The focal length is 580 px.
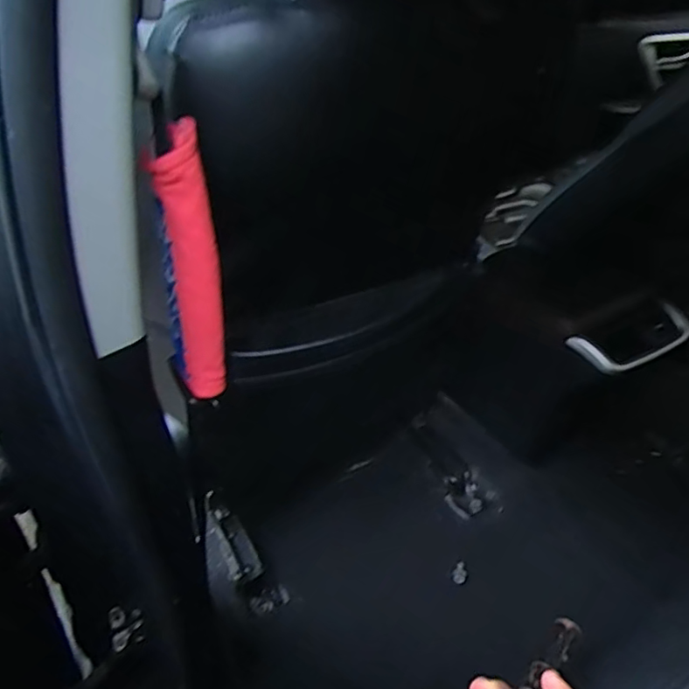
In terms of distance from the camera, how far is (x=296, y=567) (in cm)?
100.4

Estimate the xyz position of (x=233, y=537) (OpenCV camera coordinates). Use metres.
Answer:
(-0.192, 0.335, 1.005)

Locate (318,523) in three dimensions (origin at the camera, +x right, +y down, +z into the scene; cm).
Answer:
(-4.7, 32.4, 104.8)

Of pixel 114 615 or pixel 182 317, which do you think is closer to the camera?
pixel 182 317

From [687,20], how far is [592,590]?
182.2cm

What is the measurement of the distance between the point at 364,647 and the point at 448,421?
1.575 ft

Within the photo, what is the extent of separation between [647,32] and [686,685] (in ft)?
6.531

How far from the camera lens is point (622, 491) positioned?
909 millimetres

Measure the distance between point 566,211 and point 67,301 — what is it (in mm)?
973

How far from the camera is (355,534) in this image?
1.039 meters

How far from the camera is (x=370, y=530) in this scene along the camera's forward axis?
1.054 meters

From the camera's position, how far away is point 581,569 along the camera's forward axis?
90.2 cm

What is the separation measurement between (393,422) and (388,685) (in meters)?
0.447

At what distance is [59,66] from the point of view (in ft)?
0.948

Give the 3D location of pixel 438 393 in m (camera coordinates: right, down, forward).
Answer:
(0.199, 0.105, 1.224)

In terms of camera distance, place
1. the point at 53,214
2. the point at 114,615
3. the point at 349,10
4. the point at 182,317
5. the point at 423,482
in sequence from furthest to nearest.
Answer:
1. the point at 423,482
2. the point at 114,615
3. the point at 349,10
4. the point at 182,317
5. the point at 53,214

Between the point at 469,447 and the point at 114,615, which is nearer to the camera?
the point at 114,615

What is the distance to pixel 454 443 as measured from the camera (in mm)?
1199

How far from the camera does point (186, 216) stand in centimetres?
40.5

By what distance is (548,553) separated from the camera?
940 millimetres

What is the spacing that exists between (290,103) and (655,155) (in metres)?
0.755

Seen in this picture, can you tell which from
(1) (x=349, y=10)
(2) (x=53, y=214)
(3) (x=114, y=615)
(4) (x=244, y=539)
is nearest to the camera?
(2) (x=53, y=214)

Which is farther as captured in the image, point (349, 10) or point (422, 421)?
point (422, 421)
